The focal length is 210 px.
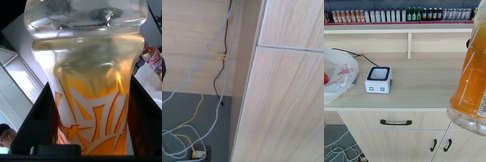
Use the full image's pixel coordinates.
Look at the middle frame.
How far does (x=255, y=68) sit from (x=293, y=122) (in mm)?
231

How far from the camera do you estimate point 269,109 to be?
0.55m

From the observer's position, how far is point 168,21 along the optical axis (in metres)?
0.92

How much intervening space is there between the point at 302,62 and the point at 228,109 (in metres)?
0.85

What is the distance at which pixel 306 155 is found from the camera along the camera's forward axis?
744 millimetres

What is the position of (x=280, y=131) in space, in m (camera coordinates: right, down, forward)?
(0.106, 0.144, 0.628)

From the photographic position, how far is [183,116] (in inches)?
46.25

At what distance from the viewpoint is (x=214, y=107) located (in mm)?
1225

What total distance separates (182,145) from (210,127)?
0.17 meters

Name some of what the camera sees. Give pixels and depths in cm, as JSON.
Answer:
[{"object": "floor", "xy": [187, 145], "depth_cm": 108.3}]

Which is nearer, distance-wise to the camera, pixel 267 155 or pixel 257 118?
pixel 257 118

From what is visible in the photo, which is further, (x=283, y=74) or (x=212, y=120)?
(x=212, y=120)

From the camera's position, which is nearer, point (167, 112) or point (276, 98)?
point (276, 98)

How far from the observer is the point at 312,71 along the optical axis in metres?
0.44

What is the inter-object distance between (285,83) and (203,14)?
0.56 meters

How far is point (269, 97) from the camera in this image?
20.05 inches

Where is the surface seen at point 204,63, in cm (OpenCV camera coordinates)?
(-19.6, -8.5, 109.8)

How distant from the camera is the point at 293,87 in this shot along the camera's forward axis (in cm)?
47.8
